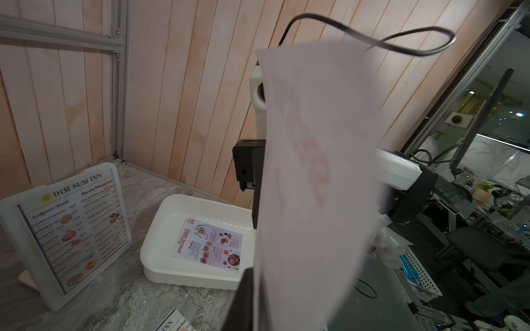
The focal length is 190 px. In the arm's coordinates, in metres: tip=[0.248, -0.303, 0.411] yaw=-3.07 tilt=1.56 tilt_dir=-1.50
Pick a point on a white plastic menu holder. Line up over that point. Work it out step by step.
White plastic menu holder: pixel (65, 223)
Where the gripper would land: (260, 274)
Error right in the image ≈ -0.273 m
Error up in the image ≈ 0.180 m
Image right, in the arm's axes = (cos(yaw), sin(yaw)) = (cos(-3.07), sin(-3.07)) = (-0.997, -0.072)
Image up, in the arm's axes = (-sin(yaw), cos(yaw)) = (0.072, -0.997)
Move = error right × image right + error up × image up = -0.273 × (-0.997, -0.072) + 0.180 × (0.072, -0.997) = (0.285, -0.160) m
New position = tip + move = (0.248, -0.303) + (0.285, -0.160) = (0.533, -0.463) m
Length of the move = √(0.285² + (-0.160)²) = 0.327 m
Lined up before the move (within 0.02 m)? 0.327 ≥ 0.02, so no
